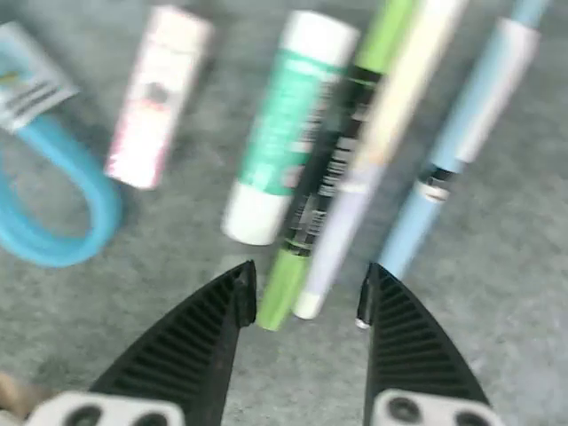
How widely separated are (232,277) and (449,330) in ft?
0.42

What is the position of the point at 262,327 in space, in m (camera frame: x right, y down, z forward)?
(-0.014, 0.052, 0.183)

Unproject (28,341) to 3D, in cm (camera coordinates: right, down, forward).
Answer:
(-12.5, 6.1, 19.0)

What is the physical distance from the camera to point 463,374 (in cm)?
8.5

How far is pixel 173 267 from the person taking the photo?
0.18 m

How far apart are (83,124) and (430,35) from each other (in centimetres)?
13.2

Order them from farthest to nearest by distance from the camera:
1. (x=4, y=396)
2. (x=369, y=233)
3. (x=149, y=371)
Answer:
(x=4, y=396), (x=369, y=233), (x=149, y=371)

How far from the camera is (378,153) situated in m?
0.15

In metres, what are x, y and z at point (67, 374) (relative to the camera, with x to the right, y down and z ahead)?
(-0.111, 0.079, 0.197)

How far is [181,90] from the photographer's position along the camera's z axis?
0.447 feet

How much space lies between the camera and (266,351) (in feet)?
0.65

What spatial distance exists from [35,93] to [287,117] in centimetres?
9.3

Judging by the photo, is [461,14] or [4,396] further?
[4,396]

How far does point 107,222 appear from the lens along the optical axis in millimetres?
155

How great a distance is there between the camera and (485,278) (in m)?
0.19

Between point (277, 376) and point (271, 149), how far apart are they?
123 millimetres

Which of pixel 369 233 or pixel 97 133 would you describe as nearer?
pixel 97 133

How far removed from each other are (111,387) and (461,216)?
14.9 cm

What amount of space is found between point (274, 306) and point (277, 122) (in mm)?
83

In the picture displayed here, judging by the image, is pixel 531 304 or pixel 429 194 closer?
pixel 429 194

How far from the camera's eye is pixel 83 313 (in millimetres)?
184

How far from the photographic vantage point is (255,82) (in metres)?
0.15

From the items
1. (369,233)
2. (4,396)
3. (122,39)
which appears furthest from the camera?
(4,396)
